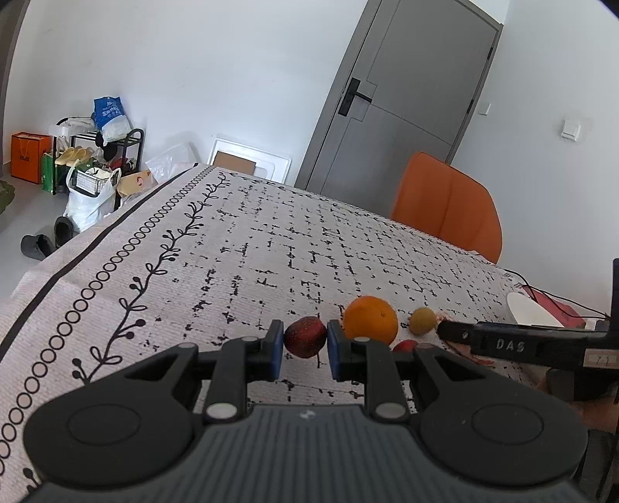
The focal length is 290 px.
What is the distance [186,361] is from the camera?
8.2cm

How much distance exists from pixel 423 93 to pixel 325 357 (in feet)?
5.795

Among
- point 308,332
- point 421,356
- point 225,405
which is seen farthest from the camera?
point 308,332

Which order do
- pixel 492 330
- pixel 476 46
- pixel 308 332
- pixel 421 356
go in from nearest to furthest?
pixel 421 356
pixel 308 332
pixel 492 330
pixel 476 46

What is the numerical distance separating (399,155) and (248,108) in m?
0.943

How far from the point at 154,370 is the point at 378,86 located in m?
1.740

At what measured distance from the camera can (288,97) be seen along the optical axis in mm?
1442

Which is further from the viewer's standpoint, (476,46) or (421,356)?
(476,46)

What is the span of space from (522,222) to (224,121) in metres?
1.643

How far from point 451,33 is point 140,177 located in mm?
2083

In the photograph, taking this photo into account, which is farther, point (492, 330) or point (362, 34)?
point (362, 34)

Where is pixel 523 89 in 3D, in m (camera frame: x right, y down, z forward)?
(1.167, -0.910, 1.011)

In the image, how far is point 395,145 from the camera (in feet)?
5.230

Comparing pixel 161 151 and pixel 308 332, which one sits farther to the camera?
pixel 161 151

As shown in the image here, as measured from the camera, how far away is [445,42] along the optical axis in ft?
4.060

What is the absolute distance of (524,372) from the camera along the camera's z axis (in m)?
0.246

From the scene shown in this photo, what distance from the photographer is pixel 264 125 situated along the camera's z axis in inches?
59.85

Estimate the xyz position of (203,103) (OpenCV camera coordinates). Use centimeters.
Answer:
(-60.2, -89.7, 141.7)

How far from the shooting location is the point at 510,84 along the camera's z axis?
1118 mm

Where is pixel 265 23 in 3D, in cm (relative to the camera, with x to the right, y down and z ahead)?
(-23.3, -131.0, 119.1)

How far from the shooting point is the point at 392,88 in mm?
1413

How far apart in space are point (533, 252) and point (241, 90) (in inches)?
65.77

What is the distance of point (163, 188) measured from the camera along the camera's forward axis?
1.047 ft
